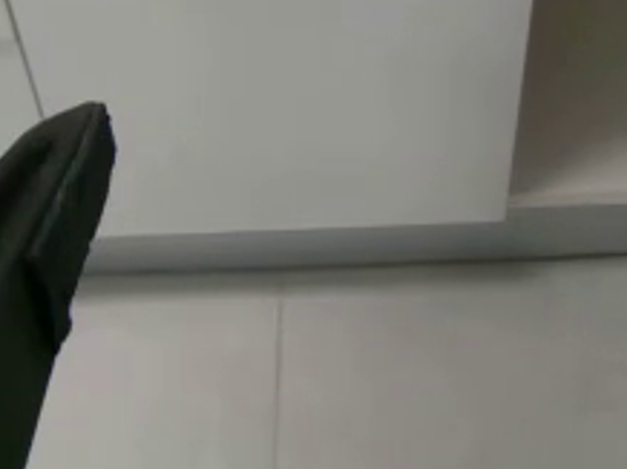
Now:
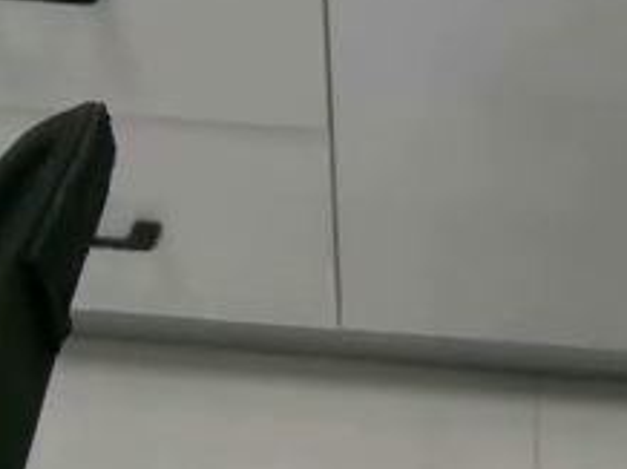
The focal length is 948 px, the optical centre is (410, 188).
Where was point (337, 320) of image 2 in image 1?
hidden
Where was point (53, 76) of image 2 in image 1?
out of view
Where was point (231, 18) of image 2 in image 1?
out of view
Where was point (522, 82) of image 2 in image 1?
out of view
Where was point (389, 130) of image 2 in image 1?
[68, 37]
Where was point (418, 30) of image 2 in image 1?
out of view
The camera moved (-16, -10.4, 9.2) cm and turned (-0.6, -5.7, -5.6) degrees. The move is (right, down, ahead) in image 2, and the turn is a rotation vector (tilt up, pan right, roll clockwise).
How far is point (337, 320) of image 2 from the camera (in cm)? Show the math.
Match in image 1: hidden, so can't triangulate
Estimated depth: about 78.1 cm
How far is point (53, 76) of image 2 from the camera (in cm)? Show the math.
Match in image 1: out of view, so can't triangulate
Estimated depth: about 63.5 cm
